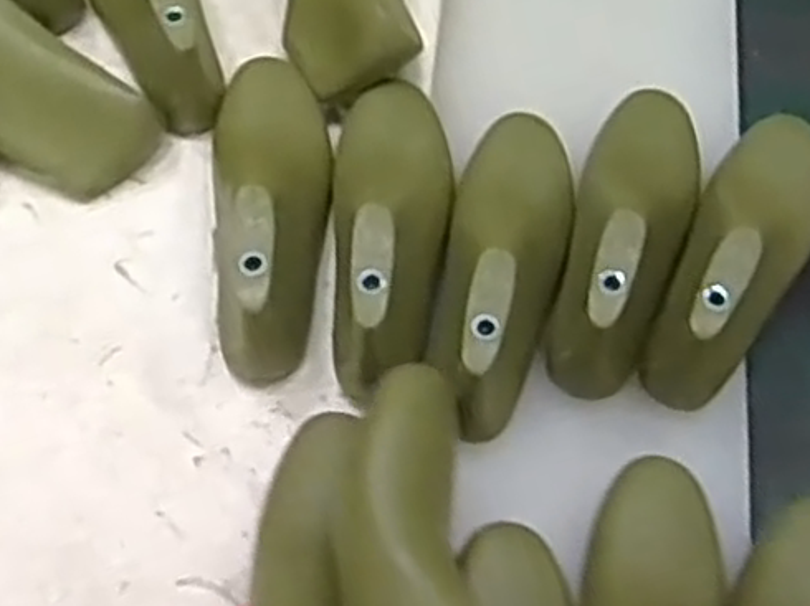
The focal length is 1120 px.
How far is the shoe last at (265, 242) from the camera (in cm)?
73.3
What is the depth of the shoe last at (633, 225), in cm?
72.3
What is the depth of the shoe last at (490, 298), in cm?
71.0
